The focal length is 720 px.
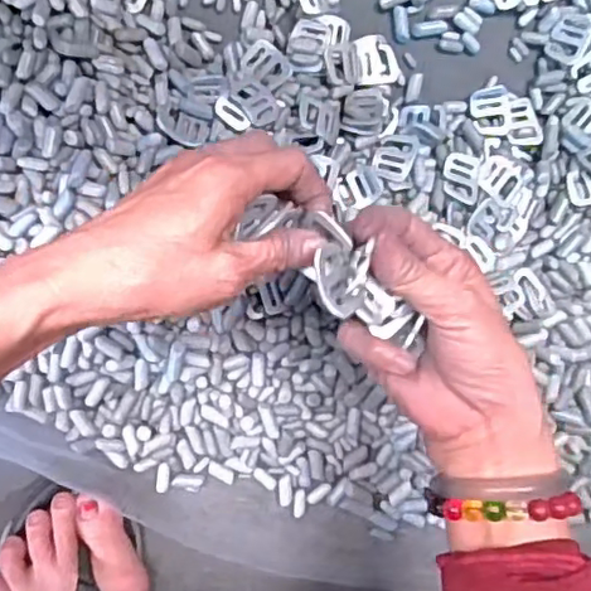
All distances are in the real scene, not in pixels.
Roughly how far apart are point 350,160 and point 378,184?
1.00 inches

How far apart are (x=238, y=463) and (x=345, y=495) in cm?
7.7

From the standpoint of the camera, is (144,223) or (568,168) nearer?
(144,223)

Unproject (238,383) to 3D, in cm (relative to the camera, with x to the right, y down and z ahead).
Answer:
(-3.7, 5.6, 46.4)

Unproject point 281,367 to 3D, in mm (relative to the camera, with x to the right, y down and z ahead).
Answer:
(-9, 46, 467)

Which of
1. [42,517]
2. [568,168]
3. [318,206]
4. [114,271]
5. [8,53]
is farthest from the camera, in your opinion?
[568,168]

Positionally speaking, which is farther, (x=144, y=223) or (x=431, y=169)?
(x=431, y=169)

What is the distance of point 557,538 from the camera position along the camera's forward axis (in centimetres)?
33.0

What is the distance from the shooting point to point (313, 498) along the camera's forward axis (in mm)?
494

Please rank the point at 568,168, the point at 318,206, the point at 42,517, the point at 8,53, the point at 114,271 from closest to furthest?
the point at 114,271 < the point at 318,206 < the point at 8,53 < the point at 42,517 < the point at 568,168

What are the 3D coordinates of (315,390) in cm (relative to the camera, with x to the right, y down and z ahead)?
(1.3, 6.1, 47.5)

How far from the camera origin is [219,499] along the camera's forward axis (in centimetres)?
48.3

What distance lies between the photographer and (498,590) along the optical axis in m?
0.323

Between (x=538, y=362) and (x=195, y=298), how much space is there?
0.953 ft

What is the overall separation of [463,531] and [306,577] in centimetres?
19.3

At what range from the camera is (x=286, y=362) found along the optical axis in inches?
18.26

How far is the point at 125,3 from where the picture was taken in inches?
17.35

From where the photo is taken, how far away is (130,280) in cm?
27.0

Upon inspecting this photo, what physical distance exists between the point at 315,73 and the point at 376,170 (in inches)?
2.92

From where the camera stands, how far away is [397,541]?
0.506 metres

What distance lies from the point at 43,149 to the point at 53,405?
0.157 m

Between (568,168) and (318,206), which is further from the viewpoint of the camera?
(568,168)

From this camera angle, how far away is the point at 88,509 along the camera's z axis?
0.450 metres
